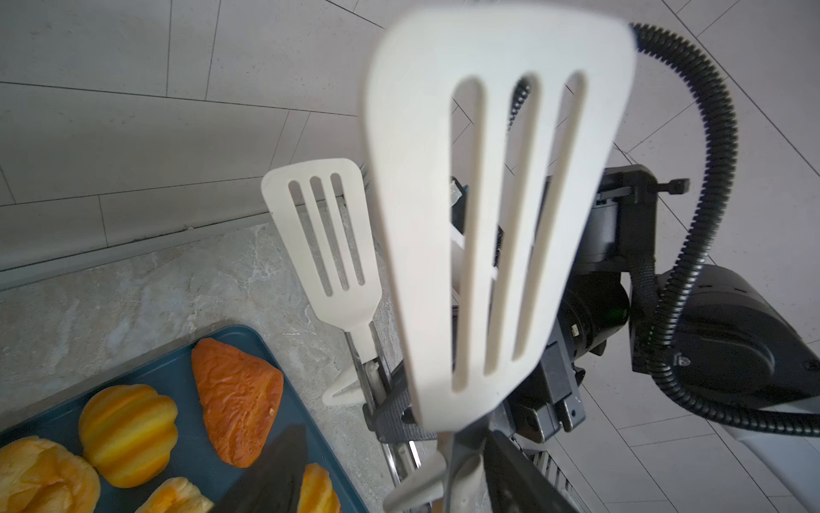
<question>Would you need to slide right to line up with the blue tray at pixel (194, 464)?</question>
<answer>no</answer>
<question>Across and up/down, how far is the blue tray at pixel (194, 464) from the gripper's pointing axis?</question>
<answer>Shift 21.6cm to the left and 22.5cm down.</answer>
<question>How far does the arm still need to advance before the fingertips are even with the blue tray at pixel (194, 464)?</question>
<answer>Looks like 13.3cm.</answer>
